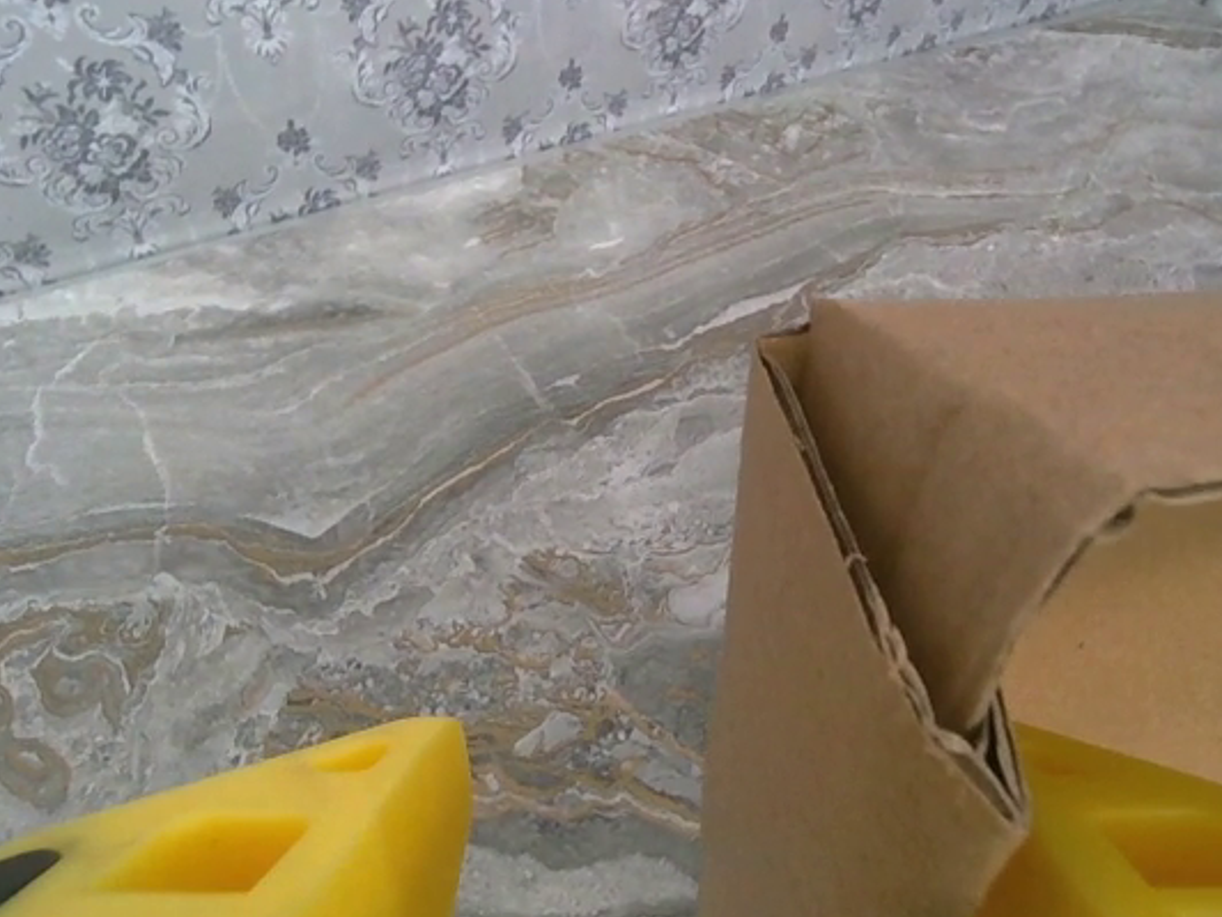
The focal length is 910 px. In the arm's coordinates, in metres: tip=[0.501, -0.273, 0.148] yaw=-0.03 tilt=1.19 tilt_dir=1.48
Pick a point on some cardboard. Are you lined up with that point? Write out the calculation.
Cardboard: at (1156, 490)
Going straight down, the gripper lands: below the image
Offset right in the image: about 0.018 m
Offset up in the image: about -0.003 m
Image right, in the arm's axes = (cos(yaw), sin(yaw)) = (cos(-0.03), sin(-0.03)) = (1.000, -0.030)
Image up, in the arm's axes = (-sin(yaw), cos(yaw)) = (0.030, 1.000)
Move = offset right * image right + offset up * image up = 0.018 * (1.000, -0.030) + (-0.003) * (0.030, 1.000) = (0.018, -0.004) m
New position = tip + move = (0.501, -0.273) + (0.018, -0.004) = (0.519, -0.277) m
Length of the move = sqrt(0.018^2 + (-0.004)^2) = 0.018 m
Lined up (within 0.02 m)? 0.018 < 0.02, so yes
